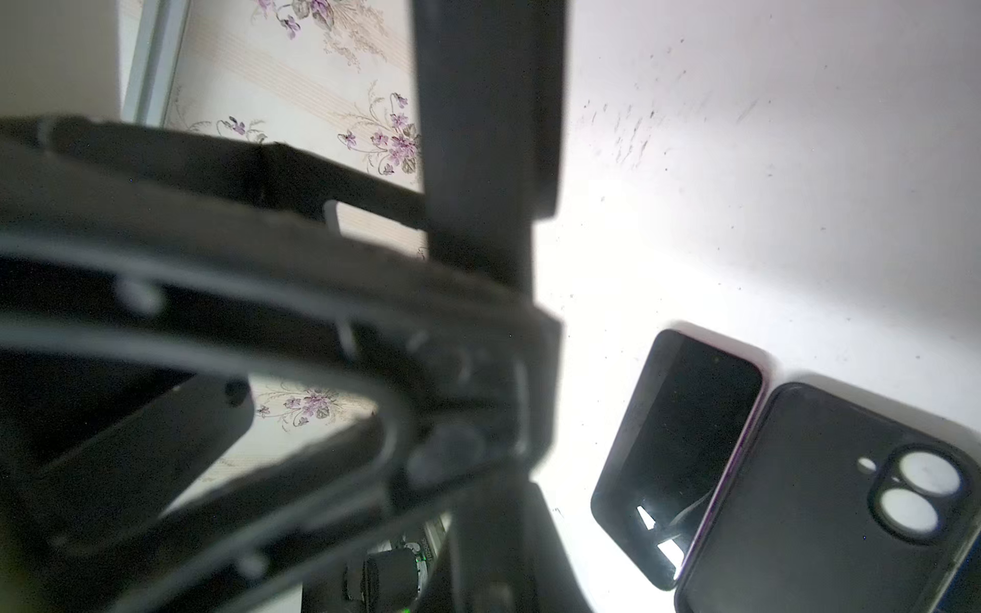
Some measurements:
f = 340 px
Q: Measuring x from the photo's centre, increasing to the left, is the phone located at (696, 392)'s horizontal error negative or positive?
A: negative
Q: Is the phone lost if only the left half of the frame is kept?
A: yes
